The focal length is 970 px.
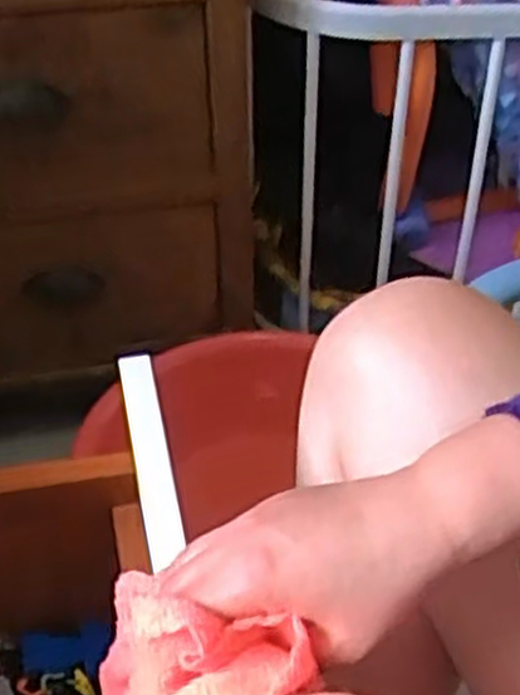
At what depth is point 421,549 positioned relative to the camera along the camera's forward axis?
15.11 inches

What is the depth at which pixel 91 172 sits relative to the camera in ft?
2.966

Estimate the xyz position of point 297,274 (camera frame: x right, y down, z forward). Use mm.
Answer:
(41, -77, 1070)

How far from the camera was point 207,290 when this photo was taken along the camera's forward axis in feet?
3.310

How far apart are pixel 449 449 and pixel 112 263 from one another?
61.0 cm

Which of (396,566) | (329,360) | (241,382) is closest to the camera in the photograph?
(396,566)

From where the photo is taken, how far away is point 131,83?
0.853 m

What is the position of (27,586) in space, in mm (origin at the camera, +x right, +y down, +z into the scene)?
(-162, 166, 673)

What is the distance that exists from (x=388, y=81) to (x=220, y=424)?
38.1 centimetres

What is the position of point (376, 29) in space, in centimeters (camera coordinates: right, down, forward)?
(10.0, -26.6, 85.7)

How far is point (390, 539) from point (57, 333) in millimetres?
670

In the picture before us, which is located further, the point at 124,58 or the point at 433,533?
the point at 124,58

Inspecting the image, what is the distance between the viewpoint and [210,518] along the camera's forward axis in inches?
41.03

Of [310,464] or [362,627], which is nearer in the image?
[362,627]

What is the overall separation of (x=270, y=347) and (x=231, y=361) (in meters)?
0.044

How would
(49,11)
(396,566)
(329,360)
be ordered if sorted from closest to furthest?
1. (396,566)
2. (329,360)
3. (49,11)

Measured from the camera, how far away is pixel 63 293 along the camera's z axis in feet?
3.195

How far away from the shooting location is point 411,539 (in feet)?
1.264

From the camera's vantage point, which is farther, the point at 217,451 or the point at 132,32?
the point at 217,451

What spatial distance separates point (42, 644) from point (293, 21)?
54.3cm

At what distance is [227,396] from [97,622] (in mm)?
384

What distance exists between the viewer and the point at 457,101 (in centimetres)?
103.8

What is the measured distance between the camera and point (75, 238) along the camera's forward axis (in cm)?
94.2
